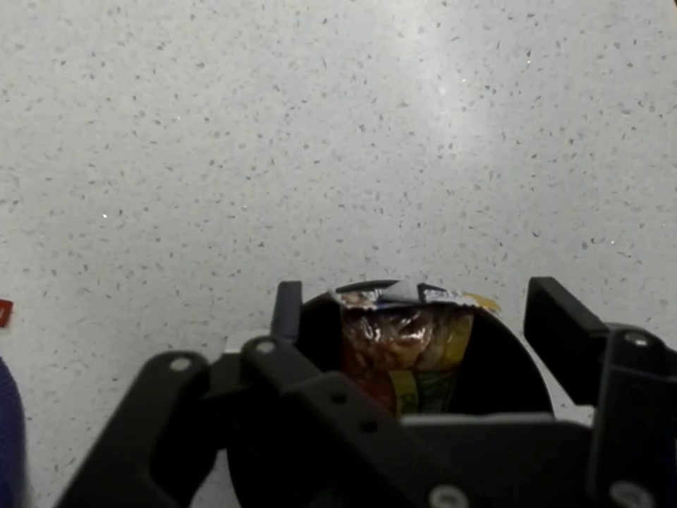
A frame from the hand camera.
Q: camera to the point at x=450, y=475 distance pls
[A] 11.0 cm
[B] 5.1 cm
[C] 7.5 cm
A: C
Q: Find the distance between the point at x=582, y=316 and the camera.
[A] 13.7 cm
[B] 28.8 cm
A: A
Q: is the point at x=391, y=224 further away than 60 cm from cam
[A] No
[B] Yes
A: A
